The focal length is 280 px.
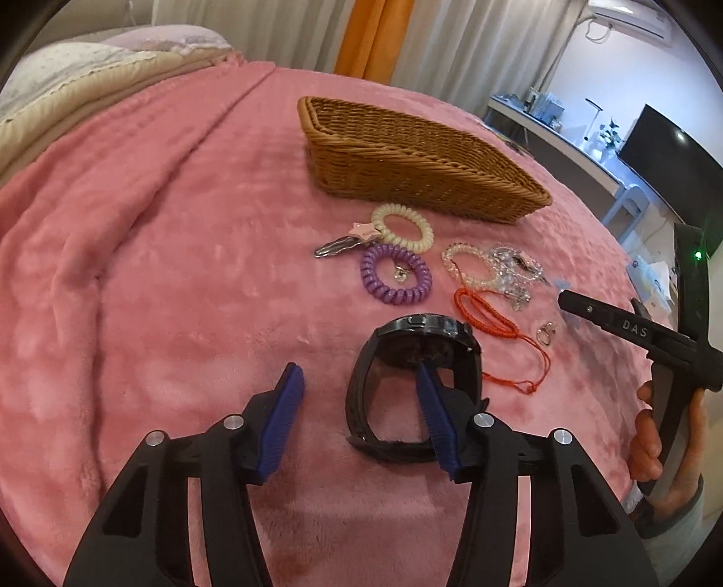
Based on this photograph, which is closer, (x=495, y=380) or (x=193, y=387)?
(x=193, y=387)

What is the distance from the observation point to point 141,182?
6.19 inches

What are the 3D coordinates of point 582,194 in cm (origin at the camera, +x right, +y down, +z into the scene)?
(145.2, -66.3, 131.5)

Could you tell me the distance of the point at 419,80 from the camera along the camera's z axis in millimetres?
1592

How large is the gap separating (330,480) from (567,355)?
203 mm

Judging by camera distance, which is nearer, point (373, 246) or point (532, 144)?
point (373, 246)

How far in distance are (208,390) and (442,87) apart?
2339 mm

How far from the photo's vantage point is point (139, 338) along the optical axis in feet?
0.344

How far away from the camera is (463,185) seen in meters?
0.225

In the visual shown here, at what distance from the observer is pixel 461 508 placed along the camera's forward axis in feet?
0.309

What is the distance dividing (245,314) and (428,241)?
0.153 metres

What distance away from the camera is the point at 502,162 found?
0.330 m

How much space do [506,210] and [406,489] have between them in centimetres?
28.6

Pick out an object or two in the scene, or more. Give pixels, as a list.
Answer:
- clear bead bracelet (470, 266)
- purple coil band (395, 275)
- TV (669, 144)
- wicker basket (406, 149)
- cream coil band (402, 225)
- red cord (488, 316)

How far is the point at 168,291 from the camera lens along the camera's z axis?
12.8 cm

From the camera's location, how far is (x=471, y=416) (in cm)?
7.6

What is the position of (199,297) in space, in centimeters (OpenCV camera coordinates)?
(-8.7, 0.2, 13.2)
